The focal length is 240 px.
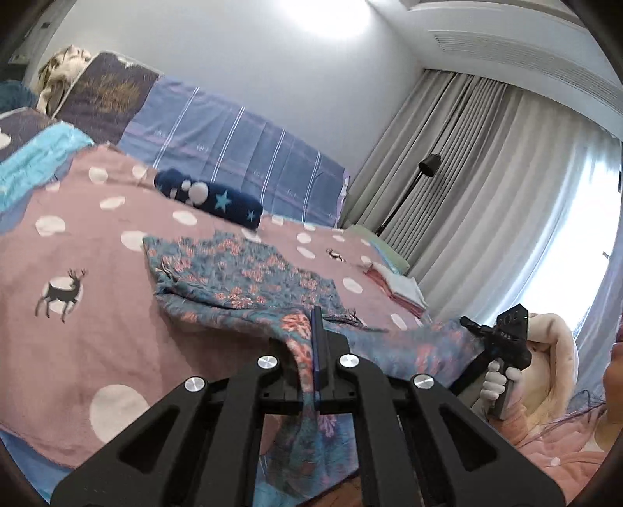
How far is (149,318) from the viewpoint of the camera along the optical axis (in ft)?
0.83

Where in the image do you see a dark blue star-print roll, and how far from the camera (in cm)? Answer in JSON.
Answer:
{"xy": [218, 199], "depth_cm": 65.0}

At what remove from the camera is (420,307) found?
841 millimetres

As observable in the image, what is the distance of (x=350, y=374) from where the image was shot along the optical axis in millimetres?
77

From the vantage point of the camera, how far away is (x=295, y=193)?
1476 mm

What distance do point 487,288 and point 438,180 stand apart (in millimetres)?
805

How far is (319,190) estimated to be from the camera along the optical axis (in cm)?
160.4

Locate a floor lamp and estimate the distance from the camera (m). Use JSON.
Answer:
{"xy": [430, 165], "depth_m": 1.319}

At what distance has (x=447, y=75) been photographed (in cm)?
142.6

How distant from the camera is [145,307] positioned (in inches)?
10.29

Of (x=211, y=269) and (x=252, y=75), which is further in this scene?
(x=252, y=75)

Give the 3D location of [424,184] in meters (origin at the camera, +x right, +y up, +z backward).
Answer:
(0.844, 0.502, -1.538)

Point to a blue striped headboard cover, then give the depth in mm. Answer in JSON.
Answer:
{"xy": [241, 148], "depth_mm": 1213}

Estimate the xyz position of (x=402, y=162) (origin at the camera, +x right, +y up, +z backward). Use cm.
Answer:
(76.0, 72.7, -171.8)

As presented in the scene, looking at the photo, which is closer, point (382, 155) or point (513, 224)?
point (513, 224)

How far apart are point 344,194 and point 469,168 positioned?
970 millimetres

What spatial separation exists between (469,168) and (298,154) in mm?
1199

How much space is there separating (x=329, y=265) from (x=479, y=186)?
127.0 centimetres

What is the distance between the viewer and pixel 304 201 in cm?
152.6

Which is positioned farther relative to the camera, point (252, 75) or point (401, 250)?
point (401, 250)

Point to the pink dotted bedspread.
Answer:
(78, 249)
